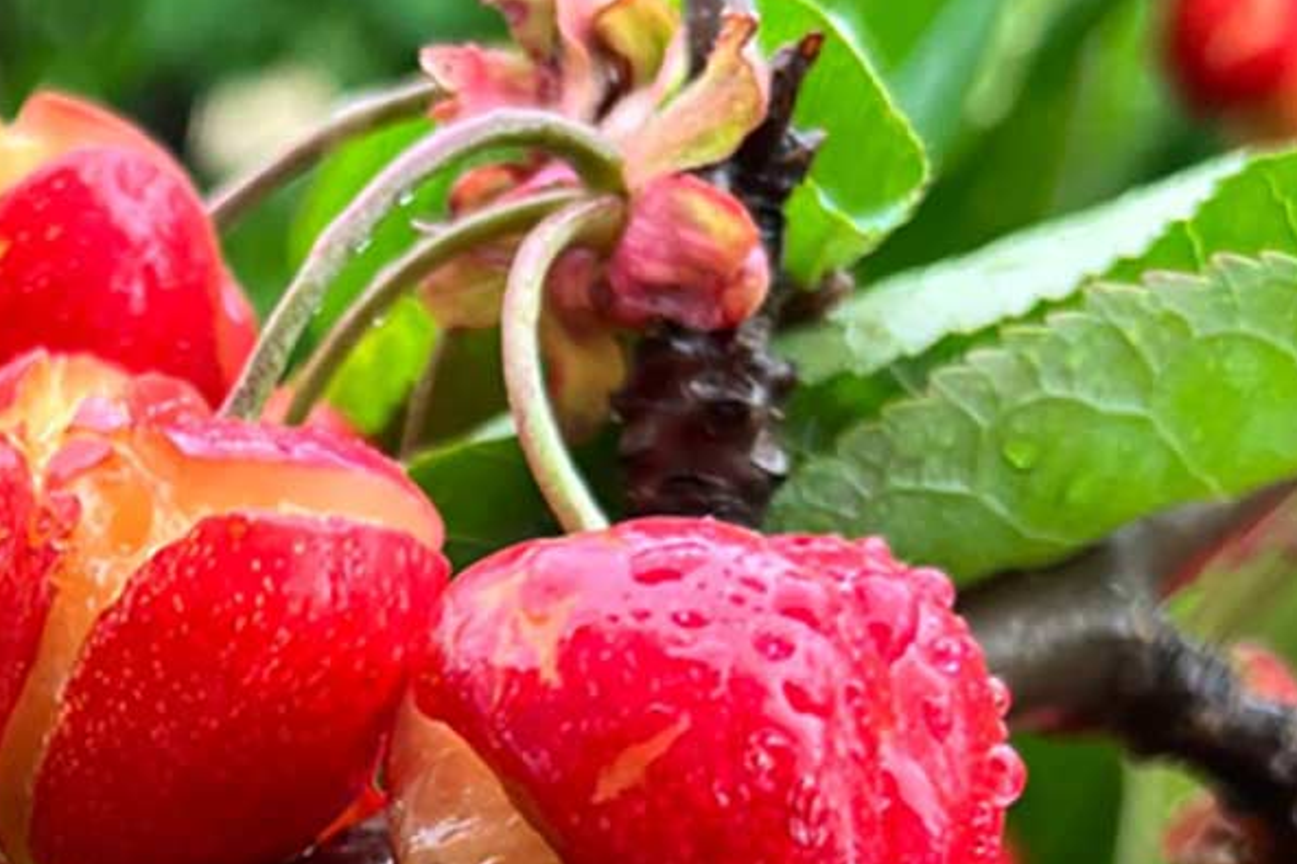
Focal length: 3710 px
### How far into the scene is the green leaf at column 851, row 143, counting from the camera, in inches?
6.7 inches

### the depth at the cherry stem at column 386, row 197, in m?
0.151 meters

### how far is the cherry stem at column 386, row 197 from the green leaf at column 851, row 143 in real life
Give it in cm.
2.9 centimeters

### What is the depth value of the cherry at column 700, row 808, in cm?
13.6 centimeters

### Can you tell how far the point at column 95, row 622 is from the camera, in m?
0.144 meters

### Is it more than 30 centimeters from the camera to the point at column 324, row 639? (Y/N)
N

